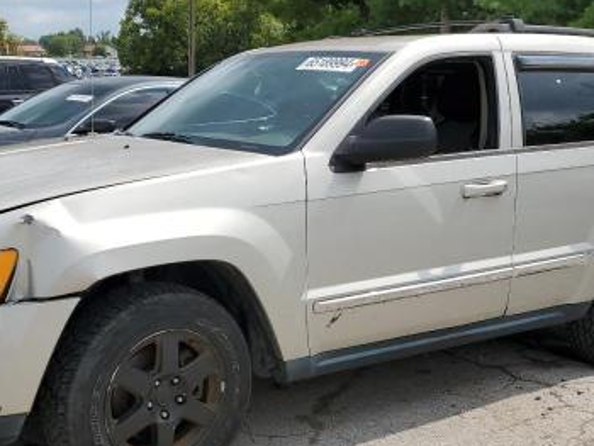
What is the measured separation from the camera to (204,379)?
11.4 ft

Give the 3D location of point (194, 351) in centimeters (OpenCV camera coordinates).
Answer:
(-38, 48, 347)

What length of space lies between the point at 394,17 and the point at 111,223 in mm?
21769

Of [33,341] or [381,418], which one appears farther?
[381,418]

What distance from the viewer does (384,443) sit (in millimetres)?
4043

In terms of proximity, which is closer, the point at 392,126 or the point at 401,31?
the point at 392,126

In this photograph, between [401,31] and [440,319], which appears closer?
[440,319]

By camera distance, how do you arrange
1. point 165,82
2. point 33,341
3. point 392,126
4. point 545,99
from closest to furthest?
point 33,341, point 392,126, point 545,99, point 165,82

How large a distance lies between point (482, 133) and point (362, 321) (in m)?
1.11

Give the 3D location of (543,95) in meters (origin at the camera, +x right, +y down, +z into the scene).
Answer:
(1.17, -0.60, 4.57)

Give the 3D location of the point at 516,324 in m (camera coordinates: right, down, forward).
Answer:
(1.05, 0.49, 4.51)

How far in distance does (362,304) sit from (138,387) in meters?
1.02

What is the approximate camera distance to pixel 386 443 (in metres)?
4.04

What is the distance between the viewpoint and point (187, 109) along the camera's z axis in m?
4.55

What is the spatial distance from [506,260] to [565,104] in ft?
2.91

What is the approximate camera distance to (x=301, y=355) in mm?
3715

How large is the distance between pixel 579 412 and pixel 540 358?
2.83 feet

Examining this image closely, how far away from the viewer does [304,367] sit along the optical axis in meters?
3.74

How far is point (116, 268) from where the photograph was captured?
317 cm

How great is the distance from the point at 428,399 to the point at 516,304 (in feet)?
2.09

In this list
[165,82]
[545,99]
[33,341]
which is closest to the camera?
[33,341]

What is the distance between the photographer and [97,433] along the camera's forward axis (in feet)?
10.5

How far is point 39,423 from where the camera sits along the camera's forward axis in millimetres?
3308
